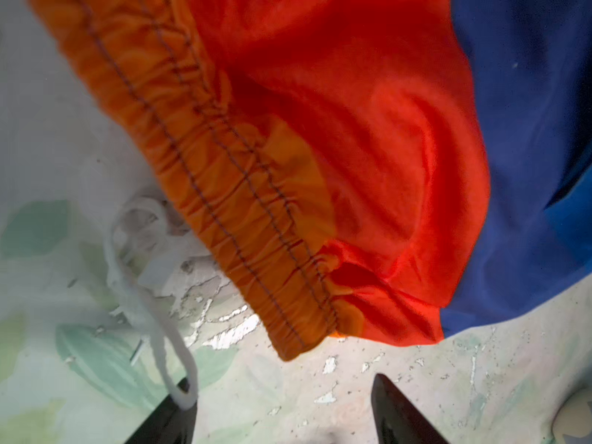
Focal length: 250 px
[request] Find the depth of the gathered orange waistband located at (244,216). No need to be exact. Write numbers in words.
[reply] nine centimetres
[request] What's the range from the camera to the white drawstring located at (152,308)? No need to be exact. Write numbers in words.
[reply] ten centimetres
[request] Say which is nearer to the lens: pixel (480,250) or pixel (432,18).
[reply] pixel (432,18)
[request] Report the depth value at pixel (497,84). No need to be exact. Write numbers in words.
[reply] thirteen centimetres
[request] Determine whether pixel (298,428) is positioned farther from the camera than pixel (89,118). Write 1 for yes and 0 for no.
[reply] 1
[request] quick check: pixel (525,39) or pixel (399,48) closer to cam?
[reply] pixel (399,48)
